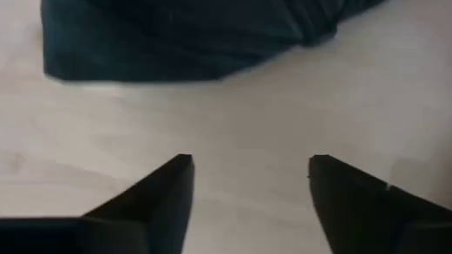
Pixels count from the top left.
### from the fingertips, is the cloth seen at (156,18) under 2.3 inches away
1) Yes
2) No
2) No

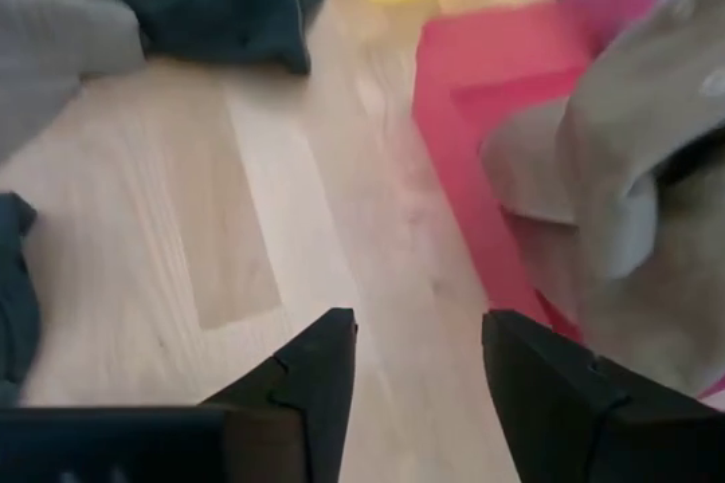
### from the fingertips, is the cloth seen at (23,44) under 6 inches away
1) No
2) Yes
1) No

